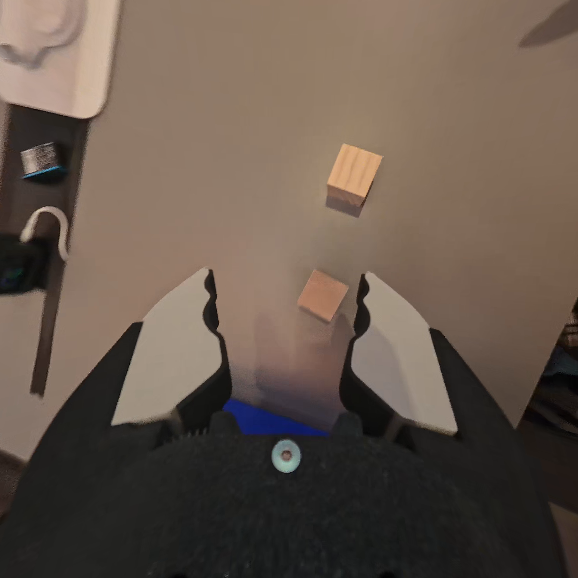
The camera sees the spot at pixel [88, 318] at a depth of 331 millimetres.
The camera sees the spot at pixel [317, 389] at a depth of 292 millimetres.
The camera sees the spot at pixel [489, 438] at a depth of 57 millimetres.
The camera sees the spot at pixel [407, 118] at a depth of 249 millimetres.
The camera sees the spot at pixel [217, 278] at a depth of 298 millimetres.
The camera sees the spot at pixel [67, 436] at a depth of 55 millimetres.
